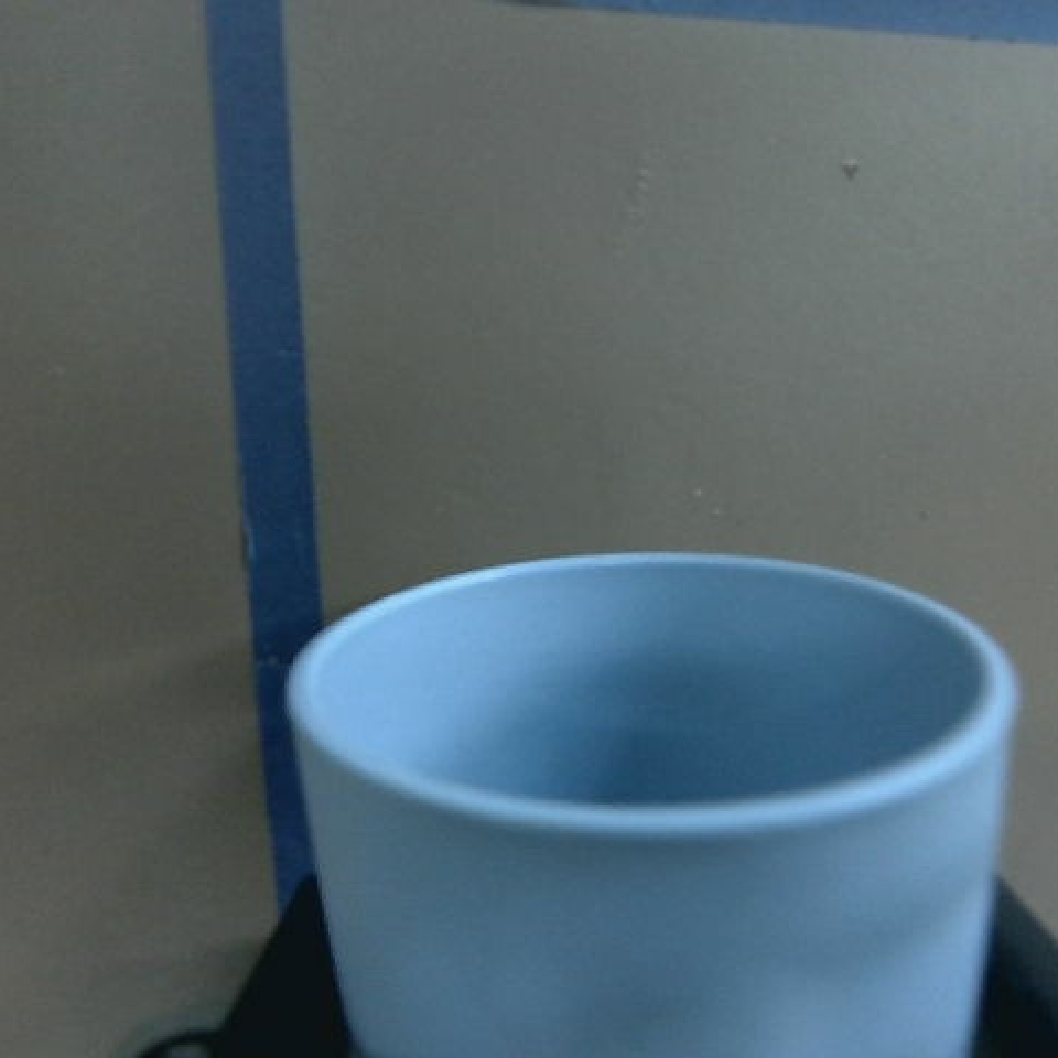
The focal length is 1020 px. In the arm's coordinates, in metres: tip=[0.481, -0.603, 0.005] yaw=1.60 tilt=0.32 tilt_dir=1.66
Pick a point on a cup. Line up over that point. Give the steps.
Cup: pixel (620, 706)
Where the gripper would land: (625, 884)
Offset right in the picture ≈ -0.004 m
Offset up in the picture ≈ 0.033 m
Picture right, in the arm's axes = (cos(yaw), sin(yaw)) = (cos(1.60), sin(1.60)) = (-0.029, 1.000)
Picture up, in the arm's axes = (-sin(yaw), cos(yaw)) = (-1.000, -0.029)
Move = offset right × picture right + offset up × picture up = -0.004 × (-0.029, 1.000) + 0.033 × (-1.000, -0.029) = (-0.033, -0.005) m
Target = tip + move = (0.481, -0.603) + (-0.033, -0.005) = (0.448, -0.608) m
Length of the move = √((-0.033)² + (-0.005)²) = 0.033 m
Lined up before moving (within 0.02 m)? 0.033 ≥ 0.02, so no
